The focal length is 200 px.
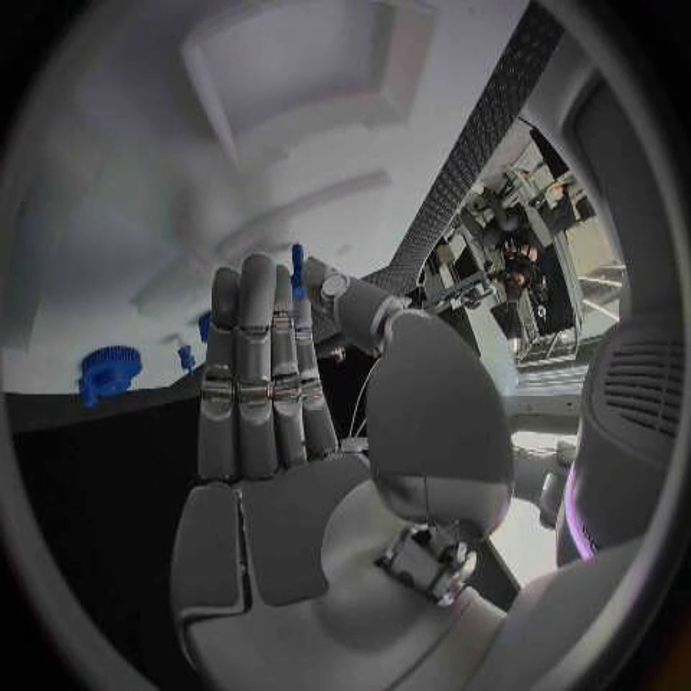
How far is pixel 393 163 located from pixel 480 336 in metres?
3.85

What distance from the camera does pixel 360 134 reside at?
0.07 m

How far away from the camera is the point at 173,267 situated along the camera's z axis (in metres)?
0.08

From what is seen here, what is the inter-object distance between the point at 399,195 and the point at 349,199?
0.04 m

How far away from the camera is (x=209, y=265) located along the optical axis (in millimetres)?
99

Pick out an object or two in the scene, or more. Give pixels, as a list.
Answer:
- thin blue peg [298, 265]
- gear [104, 375]

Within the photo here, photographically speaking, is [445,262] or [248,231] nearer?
[248,231]

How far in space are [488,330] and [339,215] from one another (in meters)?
3.88

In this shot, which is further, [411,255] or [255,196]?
[411,255]

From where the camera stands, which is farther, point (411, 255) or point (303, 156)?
point (411, 255)

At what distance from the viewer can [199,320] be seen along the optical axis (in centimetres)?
13.2

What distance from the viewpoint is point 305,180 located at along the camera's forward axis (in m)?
0.09

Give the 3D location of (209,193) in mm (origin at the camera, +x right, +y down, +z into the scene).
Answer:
(-57, -53, 63)

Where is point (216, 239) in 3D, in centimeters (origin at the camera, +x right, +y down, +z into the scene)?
(-6.8, -4.6, 8.8)

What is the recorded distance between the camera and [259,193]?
0.08 meters

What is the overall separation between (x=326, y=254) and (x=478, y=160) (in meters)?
0.16

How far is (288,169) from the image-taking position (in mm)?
74

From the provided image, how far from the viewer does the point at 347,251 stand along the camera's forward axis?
17.4 cm
